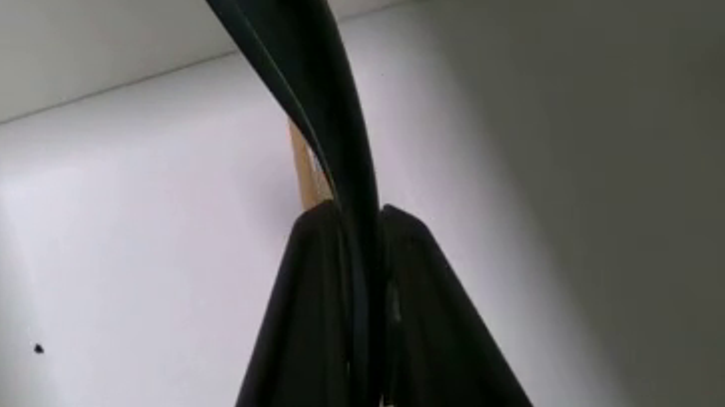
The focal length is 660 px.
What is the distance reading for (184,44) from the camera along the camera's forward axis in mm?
228

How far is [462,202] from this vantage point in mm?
240

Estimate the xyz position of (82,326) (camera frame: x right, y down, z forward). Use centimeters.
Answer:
(-9.4, 4.1, 20.9)

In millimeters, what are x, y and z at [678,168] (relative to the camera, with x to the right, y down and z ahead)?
(118, -13, 254)

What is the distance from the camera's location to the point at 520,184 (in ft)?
0.804

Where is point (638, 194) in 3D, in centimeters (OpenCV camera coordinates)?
(10.1, -0.3, 24.9)

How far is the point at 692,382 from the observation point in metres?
0.225

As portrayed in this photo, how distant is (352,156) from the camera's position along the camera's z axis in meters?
0.102

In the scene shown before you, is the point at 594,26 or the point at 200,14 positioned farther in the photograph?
the point at 594,26

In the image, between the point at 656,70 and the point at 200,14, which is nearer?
the point at 200,14

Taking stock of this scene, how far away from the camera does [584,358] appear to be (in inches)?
8.83

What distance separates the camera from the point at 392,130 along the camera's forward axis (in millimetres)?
246

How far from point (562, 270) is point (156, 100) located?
0.159 meters

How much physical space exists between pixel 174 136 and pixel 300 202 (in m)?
0.052

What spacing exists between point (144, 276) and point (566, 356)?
0.480 feet

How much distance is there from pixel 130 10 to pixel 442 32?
119mm

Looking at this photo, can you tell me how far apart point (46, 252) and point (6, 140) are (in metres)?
0.045

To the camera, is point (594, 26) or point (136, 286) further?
point (594, 26)

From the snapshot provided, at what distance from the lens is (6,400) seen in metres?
0.198

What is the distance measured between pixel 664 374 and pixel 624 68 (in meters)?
0.118

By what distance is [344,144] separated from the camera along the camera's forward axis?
101mm
